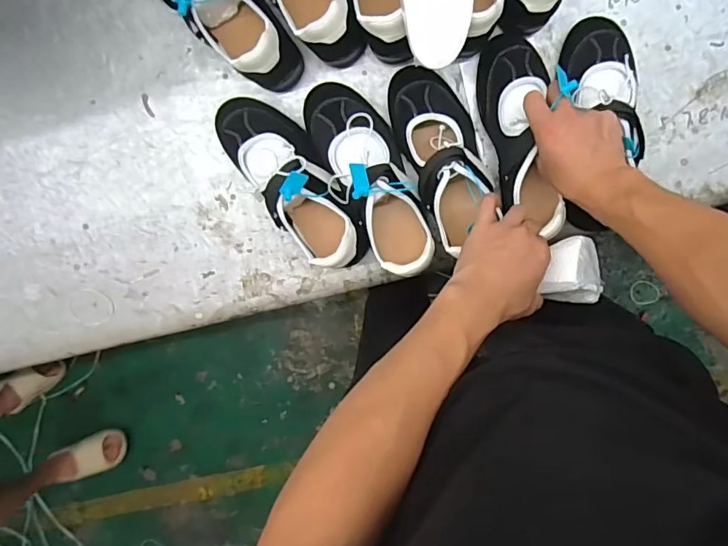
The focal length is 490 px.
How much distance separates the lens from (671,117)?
0.591m

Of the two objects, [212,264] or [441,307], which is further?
[212,264]

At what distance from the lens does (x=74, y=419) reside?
158.4 cm

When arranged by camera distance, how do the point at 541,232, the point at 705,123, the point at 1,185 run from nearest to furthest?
the point at 541,232
the point at 705,123
the point at 1,185

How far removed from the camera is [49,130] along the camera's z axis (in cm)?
64.5

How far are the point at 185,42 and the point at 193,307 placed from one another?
34.3 cm

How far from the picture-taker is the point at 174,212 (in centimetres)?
65.9

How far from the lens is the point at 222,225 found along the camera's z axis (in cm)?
65.8

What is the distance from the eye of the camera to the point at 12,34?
630 mm

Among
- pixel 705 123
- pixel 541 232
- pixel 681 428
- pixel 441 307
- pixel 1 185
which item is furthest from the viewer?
pixel 1 185

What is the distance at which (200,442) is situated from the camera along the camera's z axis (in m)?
1.555

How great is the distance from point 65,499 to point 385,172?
1673 millimetres

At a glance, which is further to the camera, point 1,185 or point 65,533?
point 65,533

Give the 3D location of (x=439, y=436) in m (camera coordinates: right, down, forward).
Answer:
(0.057, 0.120, 0.373)

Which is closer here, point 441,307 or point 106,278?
point 441,307

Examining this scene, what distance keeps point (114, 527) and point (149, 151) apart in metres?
1.504

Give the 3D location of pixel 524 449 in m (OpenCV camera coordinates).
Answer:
(0.095, 0.103, 0.294)

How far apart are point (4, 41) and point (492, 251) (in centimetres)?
66.7

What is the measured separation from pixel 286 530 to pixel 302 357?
1154 millimetres

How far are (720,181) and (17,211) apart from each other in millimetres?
923

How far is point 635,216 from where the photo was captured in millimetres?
420

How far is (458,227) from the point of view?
0.590 meters

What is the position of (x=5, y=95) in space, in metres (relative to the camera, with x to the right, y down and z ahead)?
(-0.461, -0.230, 0.641)
